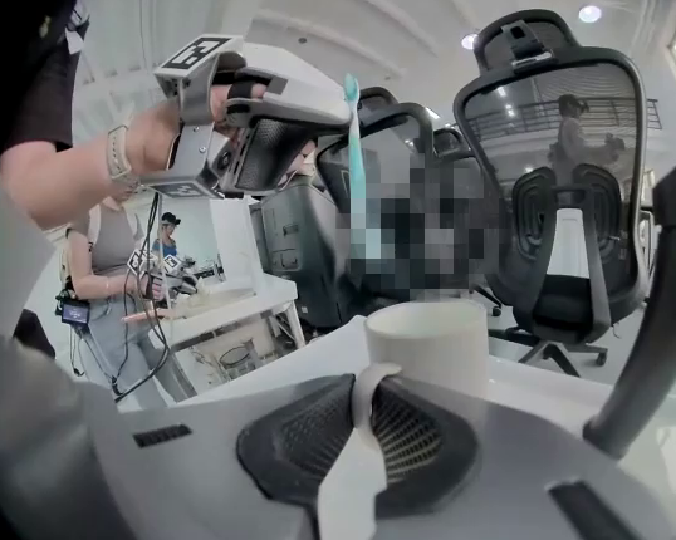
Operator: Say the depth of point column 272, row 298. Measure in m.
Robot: Around 0.61 m.
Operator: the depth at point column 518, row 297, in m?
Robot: Around 0.37 m.
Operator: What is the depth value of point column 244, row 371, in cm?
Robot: Around 118 cm.
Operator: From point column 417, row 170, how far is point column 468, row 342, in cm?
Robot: Around 64 cm.
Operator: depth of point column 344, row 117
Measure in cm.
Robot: Around 14 cm.
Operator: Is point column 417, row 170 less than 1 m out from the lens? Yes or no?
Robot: Yes.
